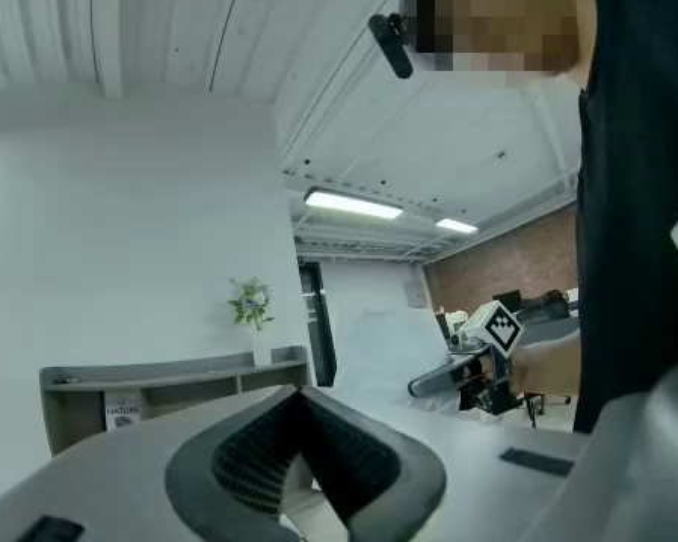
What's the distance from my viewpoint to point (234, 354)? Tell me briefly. The scene depth at point (234, 354) is 765 mm.
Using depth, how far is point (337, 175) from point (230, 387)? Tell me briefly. The Euclidean distance from point (337, 175) to point (230, 387) measures 2203 mm.
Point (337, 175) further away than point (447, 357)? Yep.
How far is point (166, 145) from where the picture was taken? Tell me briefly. Measured from the camera, point (166, 145) is 832 mm away.
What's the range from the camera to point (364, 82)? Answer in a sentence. The estimated depth of point (364, 82) from the camera is 1357 mm.
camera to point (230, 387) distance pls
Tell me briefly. Point (230, 387) sits 722 mm from the camera.
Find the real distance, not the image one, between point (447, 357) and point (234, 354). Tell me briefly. Going straight from point (447, 357) to point (234, 354) covers 721 mm.
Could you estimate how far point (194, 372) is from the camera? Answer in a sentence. The distance from the camera to point (194, 372) comes out to 653 mm.
